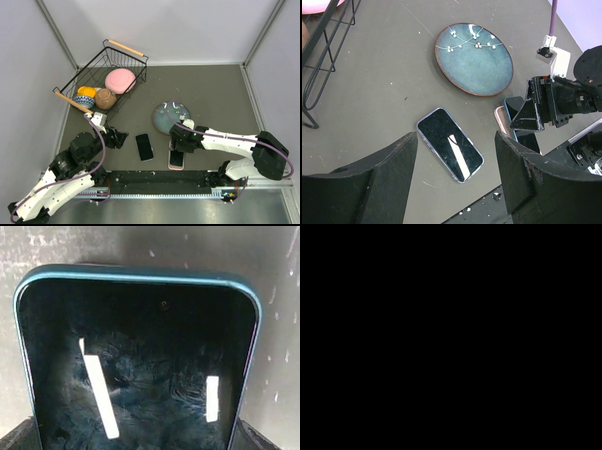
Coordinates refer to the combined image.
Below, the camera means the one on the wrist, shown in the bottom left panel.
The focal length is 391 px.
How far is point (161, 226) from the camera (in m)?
0.13
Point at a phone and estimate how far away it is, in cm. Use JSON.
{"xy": [140, 391], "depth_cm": 12.6}
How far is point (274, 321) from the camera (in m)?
0.14
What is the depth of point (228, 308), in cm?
10.9
